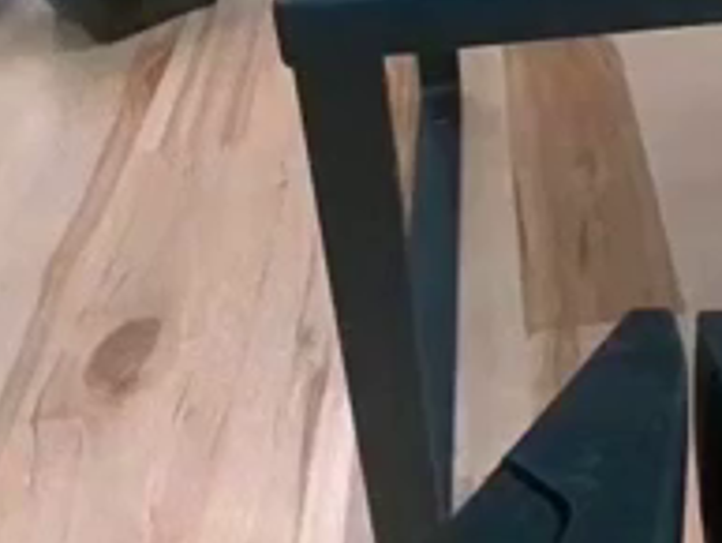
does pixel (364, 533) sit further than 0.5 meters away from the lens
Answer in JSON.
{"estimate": false}

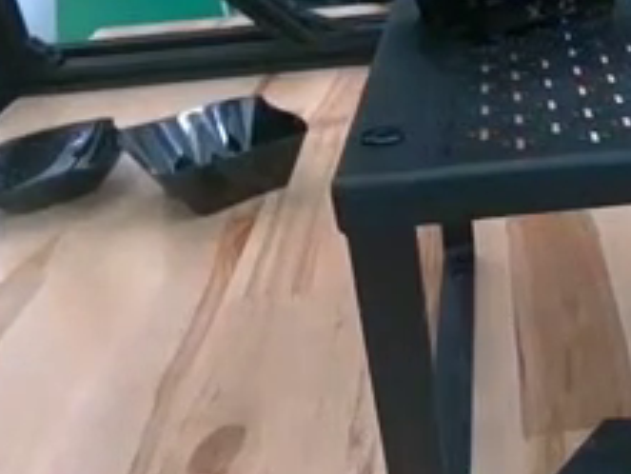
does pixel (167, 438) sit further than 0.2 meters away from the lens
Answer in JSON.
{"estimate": true}

